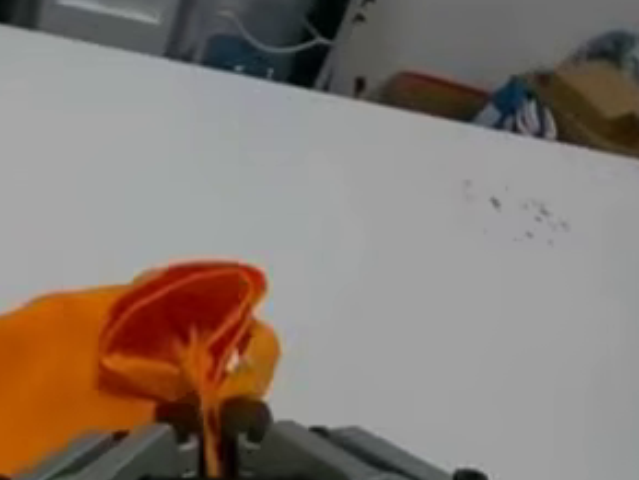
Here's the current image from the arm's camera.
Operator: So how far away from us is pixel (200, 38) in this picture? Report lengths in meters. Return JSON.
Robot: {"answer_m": 1.828}
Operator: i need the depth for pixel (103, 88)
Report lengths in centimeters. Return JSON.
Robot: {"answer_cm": 55.6}
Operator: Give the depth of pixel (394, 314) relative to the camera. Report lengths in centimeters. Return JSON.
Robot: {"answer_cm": 48.1}
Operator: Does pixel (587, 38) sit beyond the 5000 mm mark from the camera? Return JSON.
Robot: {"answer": false}
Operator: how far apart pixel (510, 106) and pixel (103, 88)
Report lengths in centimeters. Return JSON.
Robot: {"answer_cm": 181.0}
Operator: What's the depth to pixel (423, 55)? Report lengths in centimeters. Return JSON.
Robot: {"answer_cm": 228.7}
